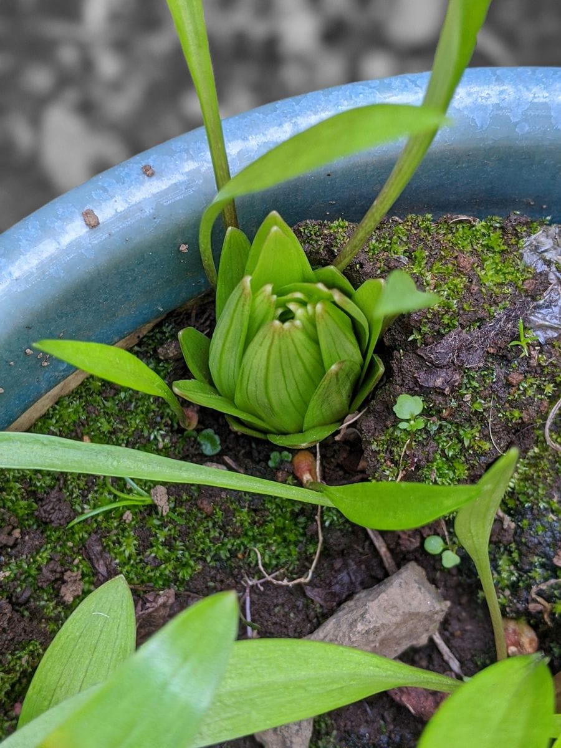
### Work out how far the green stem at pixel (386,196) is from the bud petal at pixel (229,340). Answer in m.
around 0.071 m

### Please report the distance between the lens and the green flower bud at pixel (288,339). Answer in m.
around 0.328 m

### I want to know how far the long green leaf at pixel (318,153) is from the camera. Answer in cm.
around 25.5 cm

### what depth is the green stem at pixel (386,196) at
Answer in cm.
around 32.1 cm

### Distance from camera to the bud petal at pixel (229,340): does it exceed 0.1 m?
yes

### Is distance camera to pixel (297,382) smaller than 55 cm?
yes

